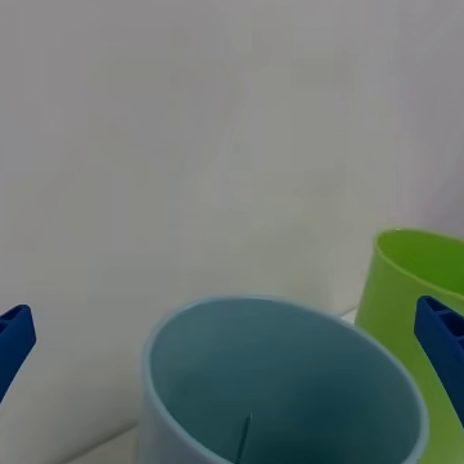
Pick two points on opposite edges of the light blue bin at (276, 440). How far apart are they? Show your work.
Physical size ~ 14.3 cm
Edge pixels: (138, 435), (416, 459)
Size in the image = sqrt((416 - 138)**2 + (459 - 435)**2) = 279 px
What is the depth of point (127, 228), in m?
0.42
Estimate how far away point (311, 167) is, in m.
0.58
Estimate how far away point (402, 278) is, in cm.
46.9
